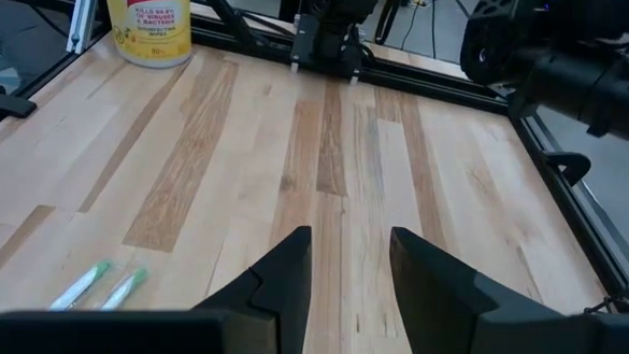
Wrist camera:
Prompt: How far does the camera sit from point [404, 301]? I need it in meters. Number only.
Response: 0.090

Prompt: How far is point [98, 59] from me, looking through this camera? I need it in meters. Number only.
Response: 0.511

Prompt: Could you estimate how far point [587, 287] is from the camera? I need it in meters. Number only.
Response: 0.405

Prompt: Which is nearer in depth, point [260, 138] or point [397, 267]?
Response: point [397, 267]

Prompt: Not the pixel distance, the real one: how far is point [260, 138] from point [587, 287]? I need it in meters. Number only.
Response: 0.440

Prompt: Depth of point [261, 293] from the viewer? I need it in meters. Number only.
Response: 0.064

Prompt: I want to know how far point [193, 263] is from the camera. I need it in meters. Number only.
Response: 0.325

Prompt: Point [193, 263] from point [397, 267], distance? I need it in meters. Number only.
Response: 0.272

